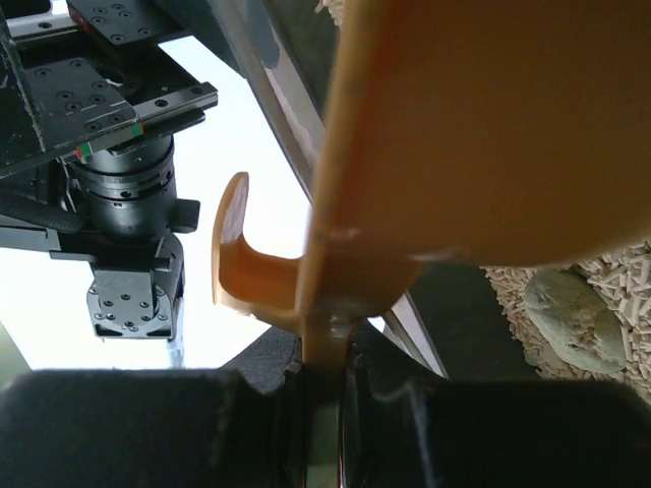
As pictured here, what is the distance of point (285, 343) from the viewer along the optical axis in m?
0.09

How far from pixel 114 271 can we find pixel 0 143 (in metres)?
0.13

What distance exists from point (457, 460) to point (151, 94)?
221 millimetres

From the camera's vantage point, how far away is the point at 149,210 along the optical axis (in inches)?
10.20

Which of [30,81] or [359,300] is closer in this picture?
[359,300]

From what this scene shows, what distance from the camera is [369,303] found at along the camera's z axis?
88 millimetres

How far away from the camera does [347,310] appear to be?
0.294ft

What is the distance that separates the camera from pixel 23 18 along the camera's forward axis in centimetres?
20.6

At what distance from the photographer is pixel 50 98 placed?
0.17 metres

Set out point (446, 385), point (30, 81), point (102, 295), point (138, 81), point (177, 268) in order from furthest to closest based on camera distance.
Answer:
point (177, 268), point (102, 295), point (138, 81), point (30, 81), point (446, 385)

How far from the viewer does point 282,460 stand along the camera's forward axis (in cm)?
6.4

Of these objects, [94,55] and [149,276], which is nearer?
[94,55]

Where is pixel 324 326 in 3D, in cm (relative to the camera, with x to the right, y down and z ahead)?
(-0.1, 1.9, 9.1)

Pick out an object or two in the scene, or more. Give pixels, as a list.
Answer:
- scoop (479, 121)

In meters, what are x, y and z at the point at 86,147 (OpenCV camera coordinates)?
(-0.103, -0.041, 0.167)

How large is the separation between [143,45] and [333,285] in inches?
7.59

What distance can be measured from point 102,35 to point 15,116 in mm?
67

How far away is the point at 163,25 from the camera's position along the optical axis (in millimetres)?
211
